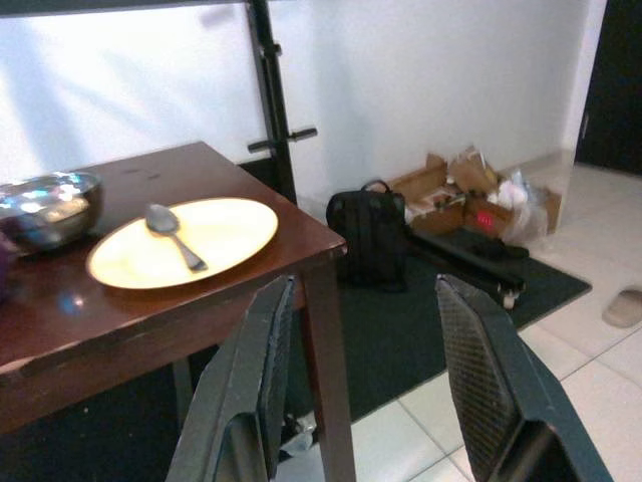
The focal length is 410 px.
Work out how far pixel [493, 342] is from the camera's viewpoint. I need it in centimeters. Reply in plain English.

I'd say 7.7 cm.

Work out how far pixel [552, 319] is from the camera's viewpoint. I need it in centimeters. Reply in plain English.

I'd say 119.6 cm.

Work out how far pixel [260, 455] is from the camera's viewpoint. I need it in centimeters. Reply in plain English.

I'd say 6.8 cm.

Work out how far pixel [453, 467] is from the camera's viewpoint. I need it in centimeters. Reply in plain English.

I'd say 85.2 cm.

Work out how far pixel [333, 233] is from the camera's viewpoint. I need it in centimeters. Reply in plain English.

I'd say 45.7 cm.

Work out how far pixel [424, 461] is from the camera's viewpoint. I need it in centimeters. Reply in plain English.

I'd say 86.9 cm.

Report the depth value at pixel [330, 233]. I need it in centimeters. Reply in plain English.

Approximately 45.8 cm.

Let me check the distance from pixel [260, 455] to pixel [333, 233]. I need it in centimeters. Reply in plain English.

roughly 39.2 cm

